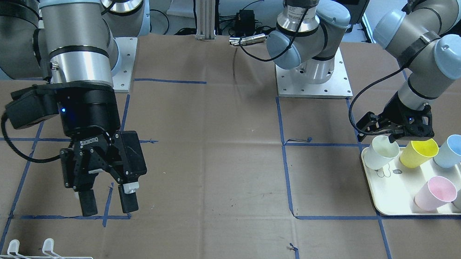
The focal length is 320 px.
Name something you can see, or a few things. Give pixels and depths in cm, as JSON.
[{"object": "aluminium frame post", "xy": [205, 9], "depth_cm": 109.0}]
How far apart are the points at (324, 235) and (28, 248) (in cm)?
74.4
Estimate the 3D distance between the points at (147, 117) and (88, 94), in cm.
60.2
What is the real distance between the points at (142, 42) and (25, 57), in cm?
72.3
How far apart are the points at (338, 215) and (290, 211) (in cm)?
13.0
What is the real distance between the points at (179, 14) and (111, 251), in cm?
199.0
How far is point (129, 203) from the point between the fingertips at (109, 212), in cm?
5.7
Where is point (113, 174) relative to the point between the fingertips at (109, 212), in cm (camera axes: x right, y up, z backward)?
1.8, 5.3, 3.4
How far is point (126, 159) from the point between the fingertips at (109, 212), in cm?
9.7
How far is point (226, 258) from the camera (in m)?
0.802
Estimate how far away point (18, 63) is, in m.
0.507
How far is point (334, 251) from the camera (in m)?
0.828
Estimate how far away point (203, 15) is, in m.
1.106
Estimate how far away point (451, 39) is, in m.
0.613
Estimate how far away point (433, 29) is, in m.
0.674
